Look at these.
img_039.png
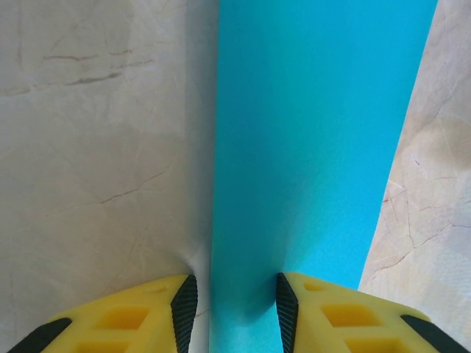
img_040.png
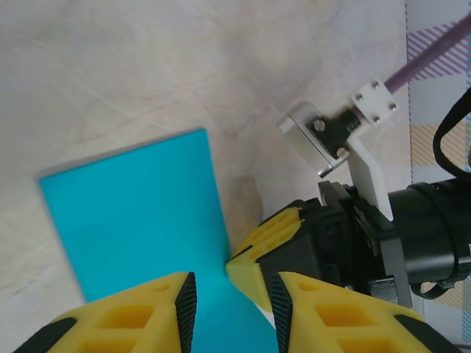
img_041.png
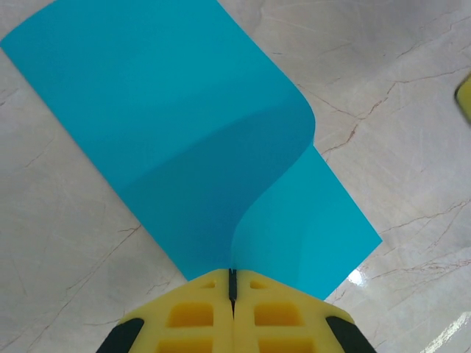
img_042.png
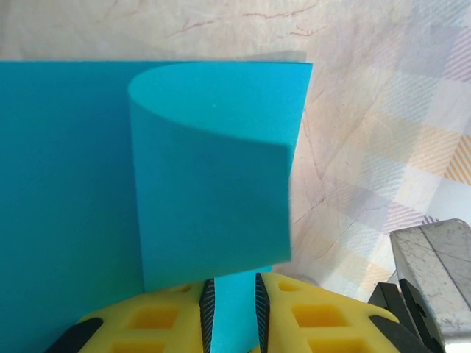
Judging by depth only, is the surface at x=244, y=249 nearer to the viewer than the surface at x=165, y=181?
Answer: no
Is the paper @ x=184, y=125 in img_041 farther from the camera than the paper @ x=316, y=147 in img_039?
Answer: yes
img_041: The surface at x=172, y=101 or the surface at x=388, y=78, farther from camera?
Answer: the surface at x=388, y=78
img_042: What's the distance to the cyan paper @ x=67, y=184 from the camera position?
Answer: approx. 5.0 centimeters
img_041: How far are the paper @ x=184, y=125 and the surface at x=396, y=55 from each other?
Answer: approx. 13.7 centimeters
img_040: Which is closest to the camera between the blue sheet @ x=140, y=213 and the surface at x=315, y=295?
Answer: the surface at x=315, y=295
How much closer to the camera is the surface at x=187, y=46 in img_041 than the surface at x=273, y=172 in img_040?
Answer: 9.0 centimeters
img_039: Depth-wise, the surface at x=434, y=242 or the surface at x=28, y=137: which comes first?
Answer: the surface at x=28, y=137
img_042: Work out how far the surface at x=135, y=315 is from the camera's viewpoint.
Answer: approx. 6.6 centimeters
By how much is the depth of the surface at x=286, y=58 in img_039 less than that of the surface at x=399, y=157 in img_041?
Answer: 9.0 centimeters
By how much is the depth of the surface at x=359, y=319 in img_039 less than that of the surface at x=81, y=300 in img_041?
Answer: 5.8 centimeters
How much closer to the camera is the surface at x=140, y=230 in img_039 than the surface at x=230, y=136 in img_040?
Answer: 12.2 centimeters
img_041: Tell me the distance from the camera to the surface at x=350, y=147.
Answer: approx. 16.2 centimeters
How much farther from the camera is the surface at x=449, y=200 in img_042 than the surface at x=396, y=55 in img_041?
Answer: 39.2 centimeters
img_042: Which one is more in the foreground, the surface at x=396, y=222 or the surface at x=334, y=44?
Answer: the surface at x=334, y=44
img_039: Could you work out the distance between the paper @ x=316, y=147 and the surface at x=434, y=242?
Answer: approx. 13.8 centimeters
